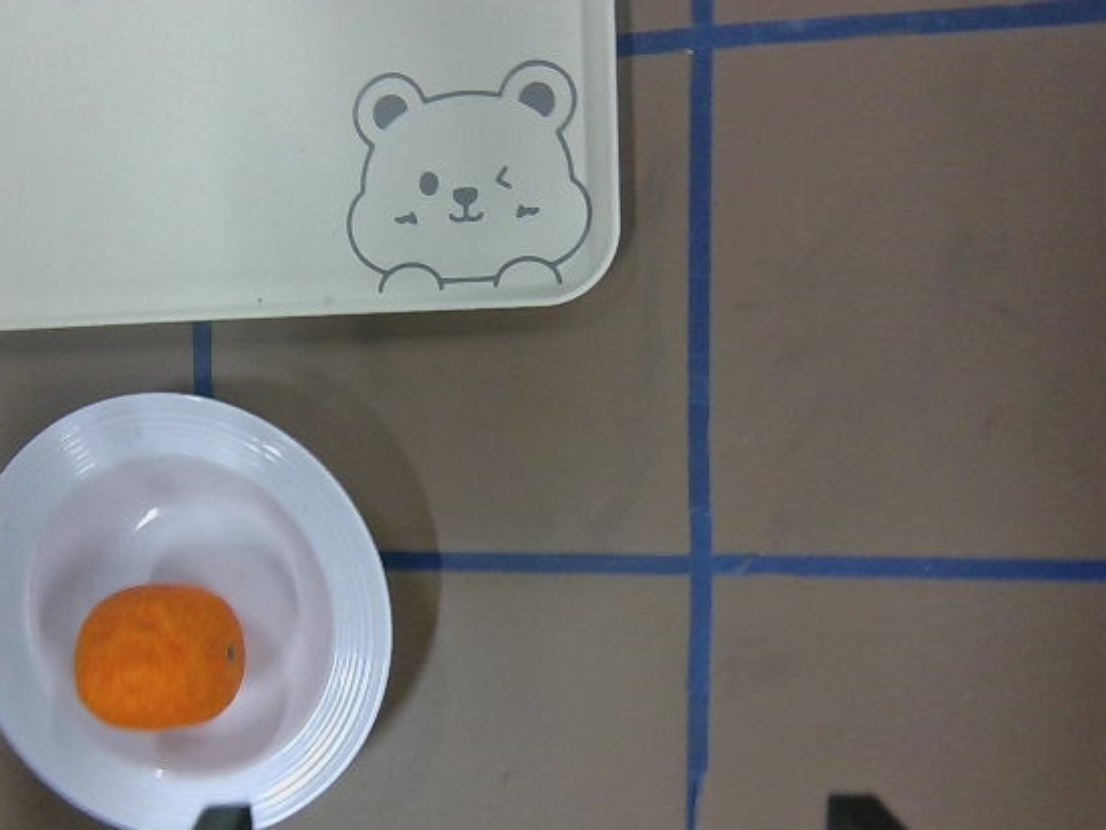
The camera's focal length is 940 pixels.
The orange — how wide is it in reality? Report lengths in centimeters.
7.6 centimetres.
